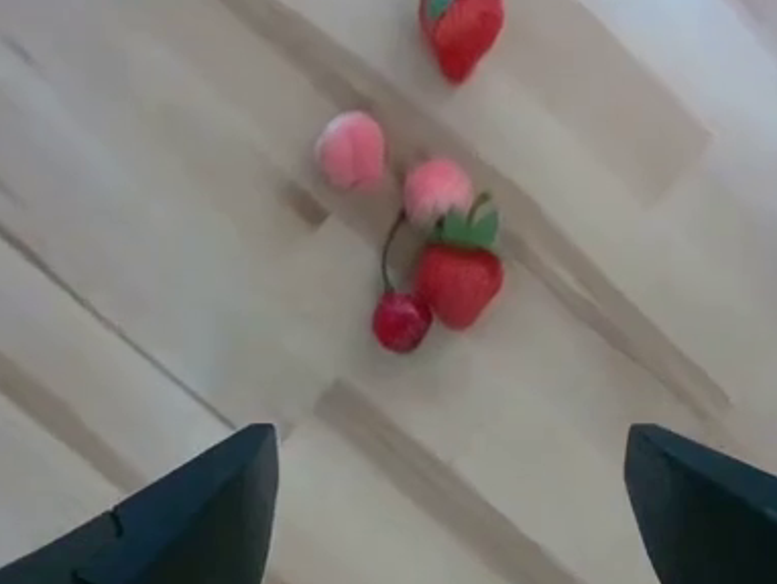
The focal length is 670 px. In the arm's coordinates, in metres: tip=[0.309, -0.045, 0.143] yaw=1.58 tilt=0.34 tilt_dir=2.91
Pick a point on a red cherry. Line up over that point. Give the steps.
Red cherry: pixel (403, 318)
Spot straight below the gripper: (406, 377)
Offset right in the image ≈ -0.003 m
Offset up in the image ≈ 0.023 m
Image right, in the arm's axes = (cos(yaw), sin(yaw)) = (cos(1.58), sin(1.58)) = (-0.009, 1.000)
Image up, in the arm's axes = (-sin(yaw), cos(yaw)) = (-1.000, -0.009)
Move = offset right * image right + offset up * image up = -0.003 * (-0.009, 1.000) + 0.023 * (-1.000, -0.009) = (-0.023, -0.003) m
New position = tip + move = (0.309, -0.045) + (-0.023, -0.003) = (0.286, -0.048) m
Distance to move = sqrt((-0.023)^2 + (-0.003)^2) = 0.023 m
Lined up already (within 0.02 m)? 0.023 >= 0.02, so no
